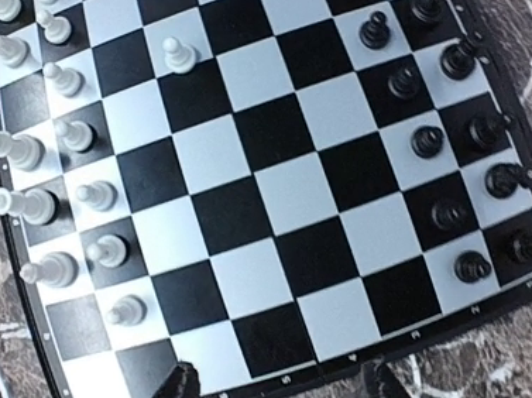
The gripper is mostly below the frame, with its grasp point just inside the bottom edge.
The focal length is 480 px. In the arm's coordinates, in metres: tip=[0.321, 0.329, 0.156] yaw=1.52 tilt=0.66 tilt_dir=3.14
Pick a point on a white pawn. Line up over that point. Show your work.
White pawn: at (67, 81)
Going straight down, the gripper lands at: (291, 309)
Offset right in the picture ≈ -0.117 m
Offset up in the picture ≈ 0.112 m
Picture right, in the arm's axes = (cos(yaw), sin(yaw)) = (cos(1.52), sin(1.52)) = (0.051, 0.999)
Picture up, in the arm's axes = (-sin(yaw), cos(yaw)) = (-0.999, 0.051)
Move = offset right × picture right + offset up × picture up = -0.117 × (0.051, 0.999) + 0.112 × (-0.999, 0.051) = (-0.118, -0.111) m
New position = tip + move = (0.321, 0.329) + (-0.118, -0.111) = (0.203, 0.218) m
Distance to move = √((-0.118)² + (-0.111)²) = 0.162 m
Lined up already (within 0.02 m)? 0.162 ≥ 0.02, so no
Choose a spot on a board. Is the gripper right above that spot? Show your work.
Board: at (288, 261)
Going straight down, the gripper lands at: (291, 309)
Offset right in the picture ≈ -0.001 m
Offset up in the picture ≈ 0.023 m
Picture right, in the arm's axes = (cos(yaw), sin(yaw)) = (cos(1.52), sin(1.52)) = (0.051, 0.999)
Picture up, in the arm's axes = (-sin(yaw), cos(yaw)) = (-0.999, 0.051)
Move = offset right × picture right + offset up × picture up = -0.001 × (0.051, 0.999) + 0.023 × (-0.999, 0.051) = (-0.023, 0.000) m
New position = tip + move = (0.321, 0.329) + (-0.023, 0.000) = (0.298, 0.329) m
Distance to move = √((-0.023)² + 0.000²) = 0.023 m
Lined up (within 0.02 m)? 0.023 ≥ 0.02, so no
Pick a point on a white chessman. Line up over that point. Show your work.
White chessman: at (34, 205)
Going straight down, the gripper lands at: (291, 309)
Offset right in the picture ≈ -0.129 m
Offset up in the picture ≈ 0.048 m
Picture right, in the arm's axes = (cos(yaw), sin(yaw)) = (cos(1.52), sin(1.52)) = (0.051, 0.999)
Picture up, in the arm's axes = (-sin(yaw), cos(yaw)) = (-0.999, 0.051)
Move = offset right × picture right + offset up × picture up = -0.129 × (0.051, 0.999) + 0.048 × (-0.999, 0.051) = (-0.055, -0.126) m
New position = tip + move = (0.321, 0.329) + (-0.055, -0.126) = (0.266, 0.203) m
Distance to move = √((-0.055)² + (-0.126)²) = 0.137 m
Lined up already (within 0.02 m)? 0.137 ≥ 0.02, so no
